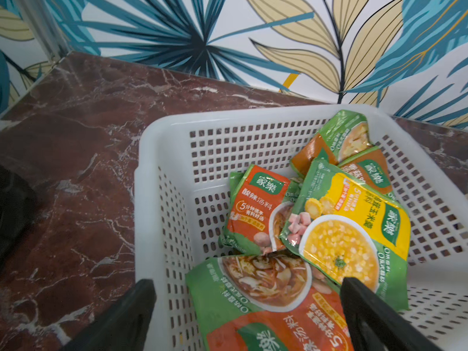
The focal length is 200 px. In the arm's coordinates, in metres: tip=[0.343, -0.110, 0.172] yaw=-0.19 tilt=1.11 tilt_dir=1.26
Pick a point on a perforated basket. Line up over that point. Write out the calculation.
Perforated basket: pixel (467, 277)
Going straight down, the gripper lands at: (224, 303)
Gap right in the image ≈ 0.270 m
Gap up in the image ≈ 0.027 m
Image right, in the arm's axes = (cos(yaw), sin(yaw)) = (cos(-0.19), sin(-0.19)) = (0.982, -0.189)
Image up, in the arm's axes = (-sin(yaw), cos(yaw)) = (0.189, 0.982)
Move = gap right × image right + gap up × image up = 0.270 × (0.982, -0.189) + 0.027 × (0.189, 0.982) = (0.270, -0.025) m
New position = tip + move = (0.343, -0.110) + (0.270, -0.025) = (0.613, -0.135) m
Distance to move = √(0.270² + (-0.025)²) = 0.271 m
Already lined up (within 0.02 m)? 0.271 ≥ 0.02, so no
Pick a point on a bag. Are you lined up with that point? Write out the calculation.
Bag: pixel (346, 229)
Going straight down, the gripper lands at: (224, 303)
Gap right in the image ≈ 0.151 m
Gap up in the image ≈ 0.078 m
Image right, in the arm's axes = (cos(yaw), sin(yaw)) = (cos(-0.19), sin(-0.19)) = (0.982, -0.189)
Image up, in the arm's axes = (-sin(yaw), cos(yaw)) = (0.189, 0.982)
Move = gap right × image right + gap up × image up = 0.151 × (0.982, -0.189) + 0.078 × (0.189, 0.982) = (0.163, 0.048) m
New position = tip + move = (0.343, -0.110) + (0.163, 0.048) = (0.506, -0.062) m
Distance to move = √(0.163² + 0.048²) = 0.170 m
Lined up (within 0.02 m)? 0.170 ≥ 0.02, so no
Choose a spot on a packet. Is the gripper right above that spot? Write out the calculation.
Packet: pixel (340, 139)
Going straight down, the gripper lands at: (224, 303)
Gap right in the image ≈ 0.154 m
Gap up in the image ≈ 0.193 m
Image right, in the arm's axes = (cos(yaw), sin(yaw)) = (cos(-0.19), sin(-0.19)) = (0.982, -0.189)
Image up, in the arm's axes = (-sin(yaw), cos(yaw)) = (0.189, 0.982)
Move = gap right × image right + gap up × image up = 0.154 × (0.982, -0.189) + 0.193 × (0.189, 0.982) = (0.188, 0.160) m
New position = tip + move = (0.343, -0.110) + (0.188, 0.160) = (0.531, 0.050) m
Distance to move = √(0.188² + 0.160²) = 0.247 m
Lined up (within 0.02 m)? 0.247 ≥ 0.02, so no
